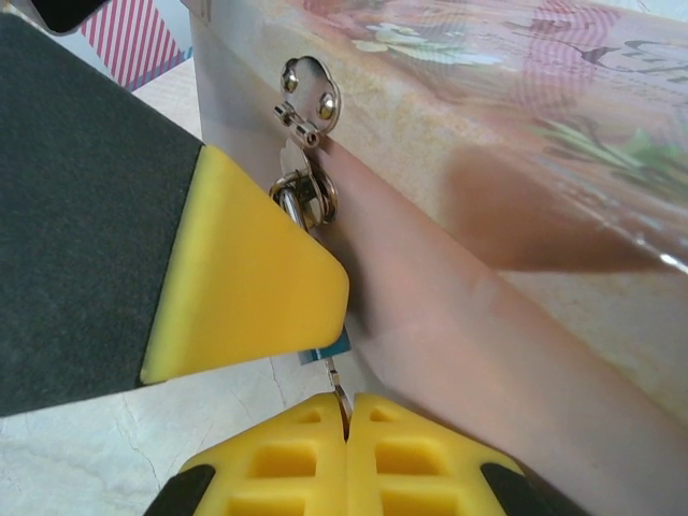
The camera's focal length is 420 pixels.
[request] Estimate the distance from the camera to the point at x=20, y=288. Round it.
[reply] About 5 cm.
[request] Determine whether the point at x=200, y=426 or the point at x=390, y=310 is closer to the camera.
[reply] The point at x=390, y=310.
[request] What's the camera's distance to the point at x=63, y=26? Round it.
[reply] About 10 cm.
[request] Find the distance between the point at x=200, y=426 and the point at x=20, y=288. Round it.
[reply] About 17 cm.
